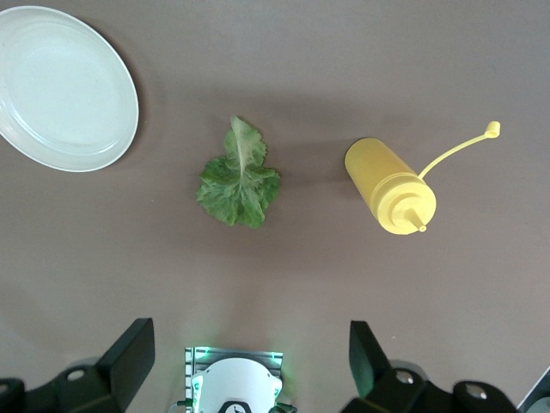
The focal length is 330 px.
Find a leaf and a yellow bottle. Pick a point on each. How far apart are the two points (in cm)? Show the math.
Leaf: at (237, 189), depth ≈ 49.0 cm
Yellow bottle: at (400, 200), depth ≈ 33.3 cm
Offset in the image plane ≈ 18.2 cm
Depth offset = 49.0 - 33.3 = 15.7 cm
Total distance = sqrt(offset in the image plane^2 + depth offset^2) = sqrt(18.2^2 + 15.7^2) = 24.0 cm
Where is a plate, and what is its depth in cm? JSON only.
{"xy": [70, 112], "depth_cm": 44.6}
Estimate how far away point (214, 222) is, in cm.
53.7
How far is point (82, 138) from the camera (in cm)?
46.3
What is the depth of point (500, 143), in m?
0.49
